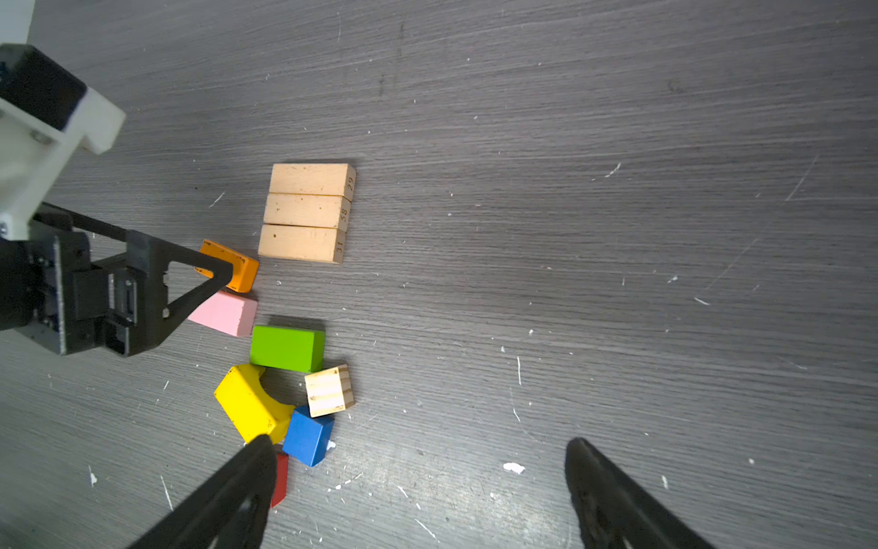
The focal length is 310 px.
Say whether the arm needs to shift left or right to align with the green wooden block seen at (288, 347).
My answer: left.

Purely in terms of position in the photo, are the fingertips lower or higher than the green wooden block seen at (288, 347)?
In the photo, the fingertips appear lower than the green wooden block seen at (288, 347).

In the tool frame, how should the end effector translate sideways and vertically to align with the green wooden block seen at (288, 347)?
It's 10.1 cm to the left and 6.7 cm down.

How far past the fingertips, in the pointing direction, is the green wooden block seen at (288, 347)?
13.0 cm or so.

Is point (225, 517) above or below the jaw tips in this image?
In the image, point (225, 517) is below the jaw tips.

